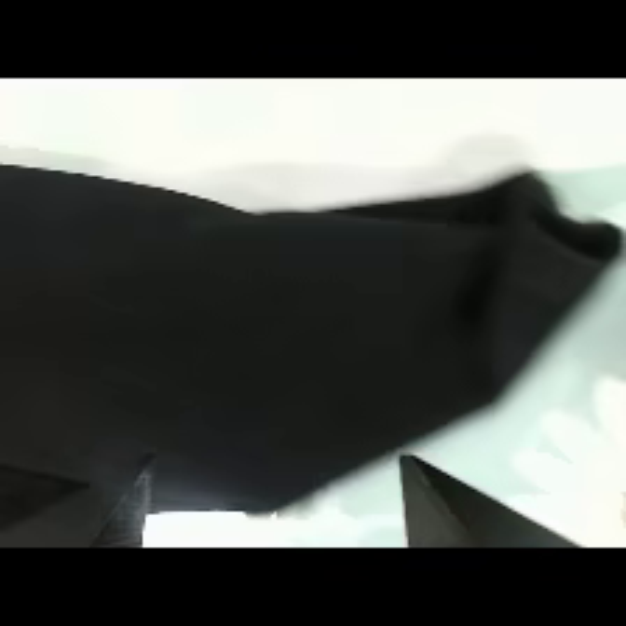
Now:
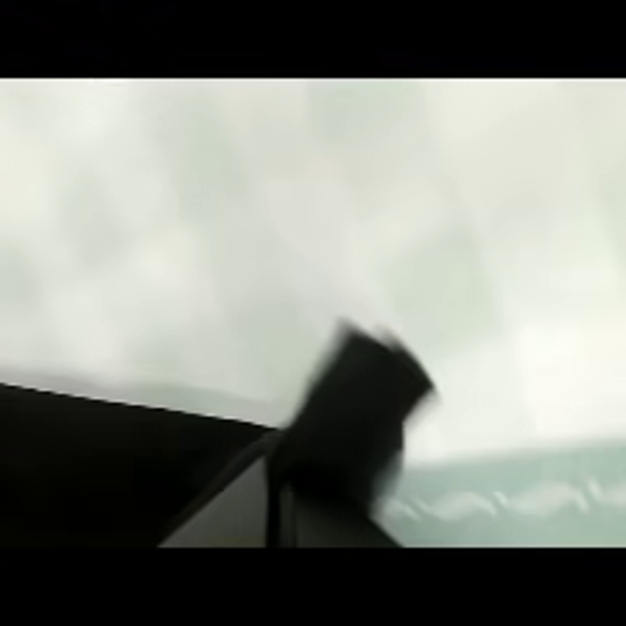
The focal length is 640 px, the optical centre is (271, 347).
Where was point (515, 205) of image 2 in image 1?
out of view
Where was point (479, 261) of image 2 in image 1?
out of view
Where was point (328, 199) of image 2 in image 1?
out of view
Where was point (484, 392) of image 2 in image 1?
[422, 122]
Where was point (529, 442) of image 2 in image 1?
[469, 181]
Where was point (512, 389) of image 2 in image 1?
[455, 115]
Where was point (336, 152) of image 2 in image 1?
out of view
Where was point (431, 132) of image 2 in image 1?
out of view
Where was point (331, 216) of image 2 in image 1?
out of view
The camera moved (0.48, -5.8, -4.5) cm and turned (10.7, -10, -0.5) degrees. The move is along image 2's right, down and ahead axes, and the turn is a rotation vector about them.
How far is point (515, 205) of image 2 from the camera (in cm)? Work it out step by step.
Same point in image 1: out of view, so can't triangulate
Estimated depth ≈ 24.9 cm
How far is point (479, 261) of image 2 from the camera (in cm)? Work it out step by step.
Same point in image 1: out of view, so can't triangulate
Estimated depth ≈ 26.3 cm
